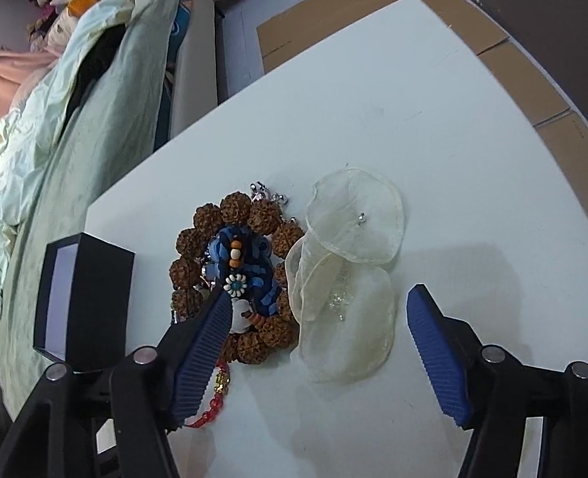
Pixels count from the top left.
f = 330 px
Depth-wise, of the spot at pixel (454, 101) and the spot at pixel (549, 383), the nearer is the spot at pixel (549, 383).
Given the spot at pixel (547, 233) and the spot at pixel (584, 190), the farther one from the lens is the spot at pixel (584, 190).
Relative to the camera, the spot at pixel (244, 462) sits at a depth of 17.0 centimetres.
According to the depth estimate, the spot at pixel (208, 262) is 18.8 centimetres from the camera.
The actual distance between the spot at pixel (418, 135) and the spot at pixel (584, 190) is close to 54.7 centimetres.
